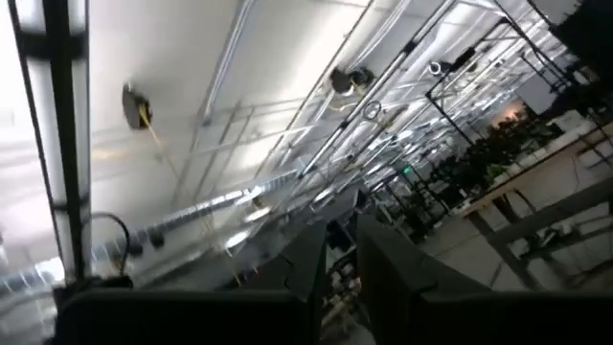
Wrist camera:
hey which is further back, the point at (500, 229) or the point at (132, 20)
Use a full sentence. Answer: Of the point at (500, 229) and the point at (132, 20), the more remote from the camera is the point at (500, 229).
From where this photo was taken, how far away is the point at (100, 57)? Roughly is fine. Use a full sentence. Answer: The camera sees the point at (100, 57) at a depth of 1.9 metres.
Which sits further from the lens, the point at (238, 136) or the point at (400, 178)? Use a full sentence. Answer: Comparing the point at (238, 136) and the point at (400, 178), the more distant object is the point at (400, 178).
